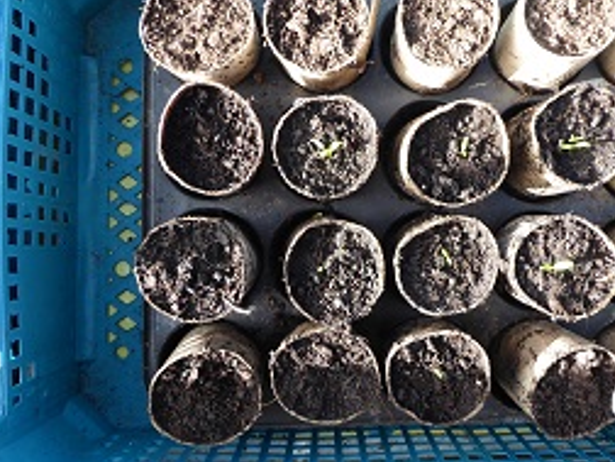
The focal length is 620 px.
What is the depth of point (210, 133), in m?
0.283
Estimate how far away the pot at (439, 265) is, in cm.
31.2
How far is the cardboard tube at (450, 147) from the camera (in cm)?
31.0
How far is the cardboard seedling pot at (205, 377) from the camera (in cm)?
31.2
